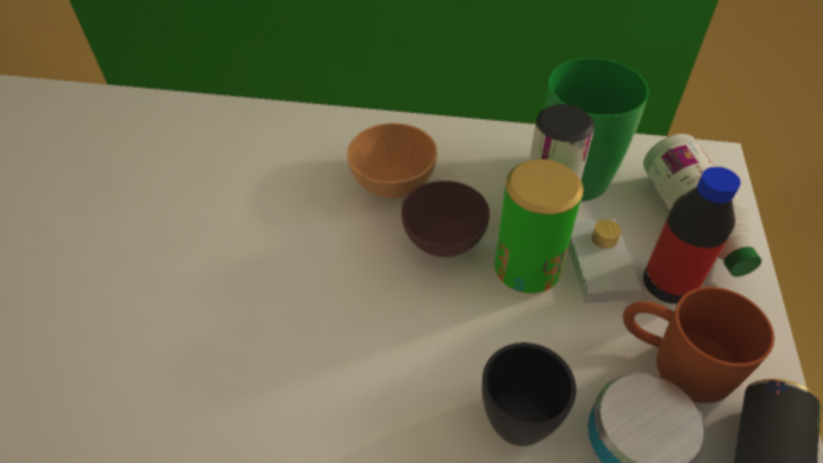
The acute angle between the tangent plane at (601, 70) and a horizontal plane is 90°.
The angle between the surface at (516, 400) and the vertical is 90°.
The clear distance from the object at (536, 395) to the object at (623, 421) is 2.2 cm.
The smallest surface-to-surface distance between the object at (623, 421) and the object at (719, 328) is 1.2 cm.
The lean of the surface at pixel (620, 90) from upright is 1°.
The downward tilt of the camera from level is 49°.
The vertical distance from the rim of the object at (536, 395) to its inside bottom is 5.4 cm.
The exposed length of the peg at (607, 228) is 1.6 cm.
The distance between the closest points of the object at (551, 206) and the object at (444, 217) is 1.4 cm.
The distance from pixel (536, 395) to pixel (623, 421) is 7.4 cm.
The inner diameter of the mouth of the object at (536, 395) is 6.4 cm.
